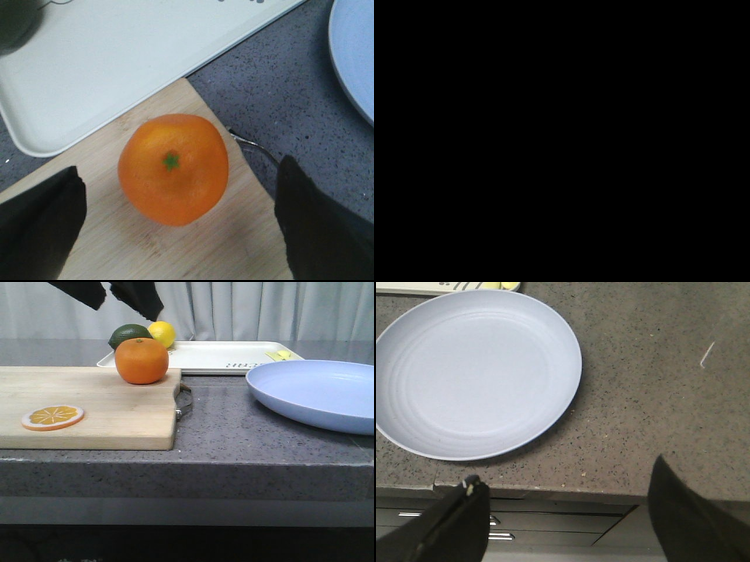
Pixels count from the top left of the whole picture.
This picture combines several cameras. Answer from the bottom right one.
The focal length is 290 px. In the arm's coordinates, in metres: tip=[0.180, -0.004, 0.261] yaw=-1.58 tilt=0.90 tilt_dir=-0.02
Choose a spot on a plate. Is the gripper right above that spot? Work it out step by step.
Plate: pixel (475, 370)
Where the gripper would land: (567, 545)
Error right in the picture ≈ -0.102 m
Error up in the picture ≈ 0.186 m
Picture right, in the arm's axes = (cos(yaw), sin(yaw)) = (cos(-1.58), sin(-1.58)) = (-0.009, -1.000)
Picture up, in the arm's axes = (-sin(yaw), cos(yaw)) = (1.000, -0.009)
Move = error right × picture right + error up × picture up = -0.102 × (-0.009, -1.000) + 0.186 × (1.000, -0.009) = (0.187, 0.100) m
Goal = tip + move = (0.180, -0.004) + (0.187, 0.100) = (0.367, 0.096) m
Length of the move = √(0.187² + 0.100²) = 0.212 m
Lined up (within 0.02 m)? 0.212 ≥ 0.02, so no
